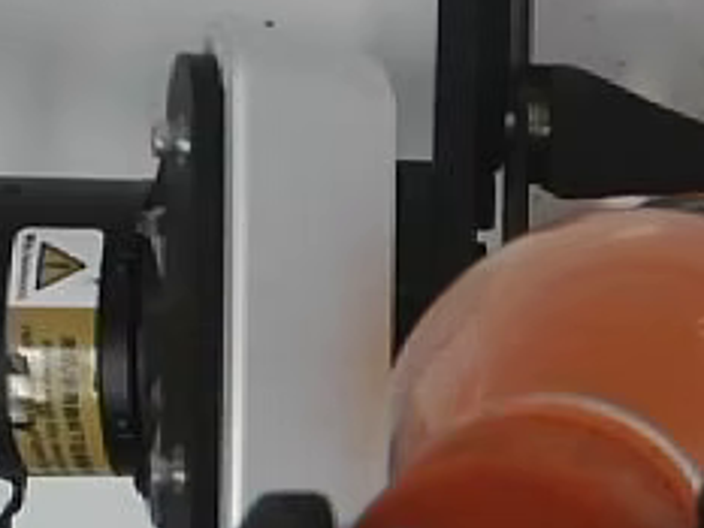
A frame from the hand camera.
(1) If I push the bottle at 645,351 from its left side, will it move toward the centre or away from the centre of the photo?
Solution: away from the centre
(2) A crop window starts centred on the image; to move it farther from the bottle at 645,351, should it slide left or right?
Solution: left
